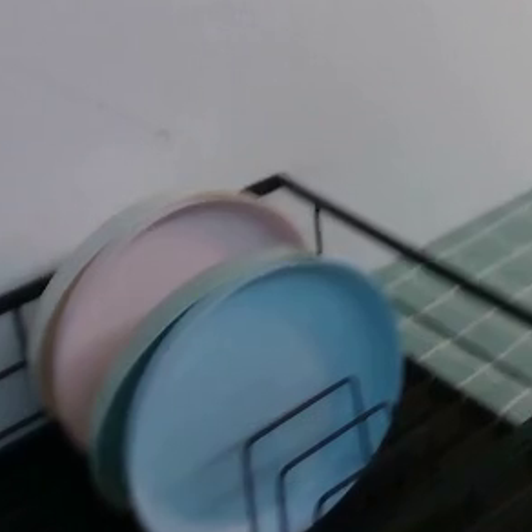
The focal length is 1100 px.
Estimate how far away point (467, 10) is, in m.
0.881
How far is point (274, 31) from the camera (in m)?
0.754
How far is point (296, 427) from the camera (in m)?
0.626
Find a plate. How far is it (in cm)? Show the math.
Pixel: (301, 328)
Edges: (142, 525), (378, 290)
Size in pixels = sqrt((378 - 142)^2 + (525 - 290)^2) = 333 px
Actual size ≈ 17.5 cm
Distance from the camera = focal length * actual size / size in pixels = 1100 * 17.5 / 333 = 57.8 cm
